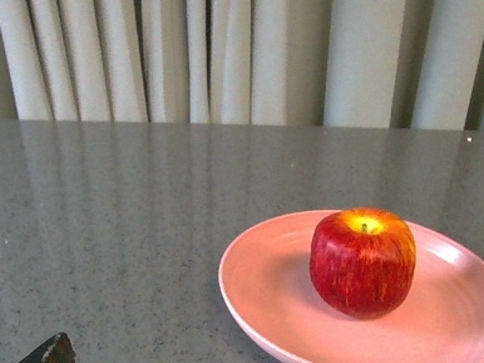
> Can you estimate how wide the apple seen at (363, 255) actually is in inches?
2.6
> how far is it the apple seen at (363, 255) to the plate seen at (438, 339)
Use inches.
3.1
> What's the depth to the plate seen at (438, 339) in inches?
12.7
